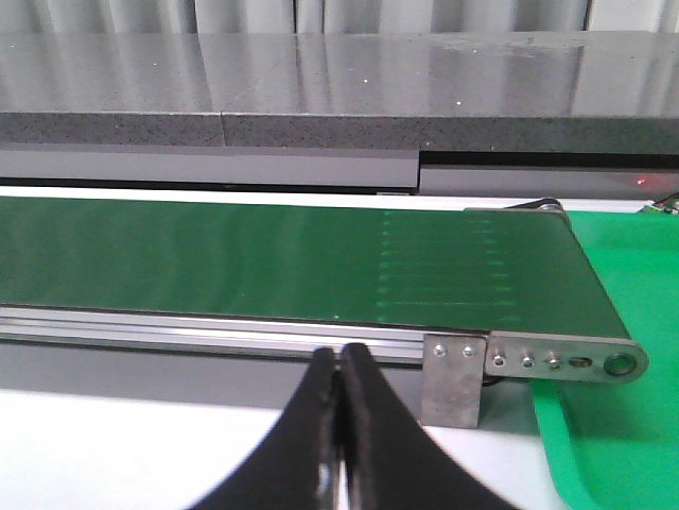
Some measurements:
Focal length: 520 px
> How far is it, along the gripper's heading, from the fingertips to the green tray at column 609, row 436? Use a full sentence.
Looking down the gripper's axis, the fingertips are behind the green tray at column 609, row 436 by 14.8 cm.
> Does the green tray at column 609, row 436 appear on the right-hand side relative to the gripper? Write 1 for yes and 0 for no.
1
> In the end effector's frame, what's the up/down move from the current aim to the green tray at column 609, row 436? Use a full sentence.
Aligning the fingers with the green tray at column 609, row 436, as seen in the wrist camera, takes a vertical move of 13.9 cm down.
